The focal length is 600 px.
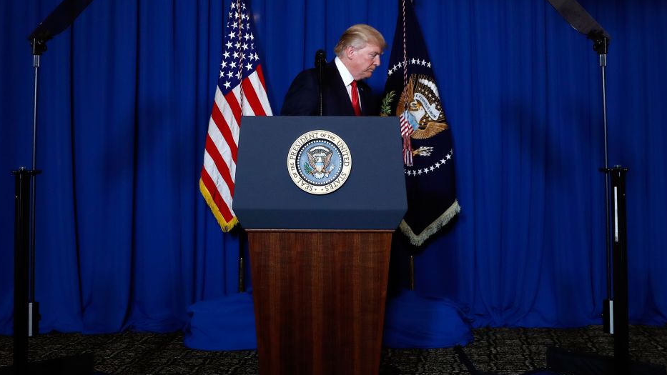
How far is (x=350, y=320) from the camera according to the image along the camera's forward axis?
1907mm

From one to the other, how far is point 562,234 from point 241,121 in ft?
9.40

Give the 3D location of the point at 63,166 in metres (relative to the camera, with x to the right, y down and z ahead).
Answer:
(-1.72, -0.13, 3.72)

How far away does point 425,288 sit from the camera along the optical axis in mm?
3911

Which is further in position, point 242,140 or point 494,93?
point 494,93

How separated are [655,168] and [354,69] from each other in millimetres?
2535

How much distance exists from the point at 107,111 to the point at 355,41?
199 cm

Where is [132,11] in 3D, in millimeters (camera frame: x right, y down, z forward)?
(-1302, -1144, 3800)

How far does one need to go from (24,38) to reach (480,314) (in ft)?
11.4

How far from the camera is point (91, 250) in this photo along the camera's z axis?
149 inches

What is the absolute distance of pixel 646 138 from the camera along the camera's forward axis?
4092 millimetres

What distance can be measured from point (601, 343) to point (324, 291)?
7.42ft

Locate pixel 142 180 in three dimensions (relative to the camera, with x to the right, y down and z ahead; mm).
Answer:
(-1231, -46, 3793)

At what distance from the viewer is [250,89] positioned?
11.9 ft

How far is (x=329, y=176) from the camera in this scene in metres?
1.84

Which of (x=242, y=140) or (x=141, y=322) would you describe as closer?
(x=242, y=140)

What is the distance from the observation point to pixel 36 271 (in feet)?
12.4

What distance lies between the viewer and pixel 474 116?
13.0 ft

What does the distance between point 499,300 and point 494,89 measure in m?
1.39

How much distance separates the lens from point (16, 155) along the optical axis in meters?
3.77
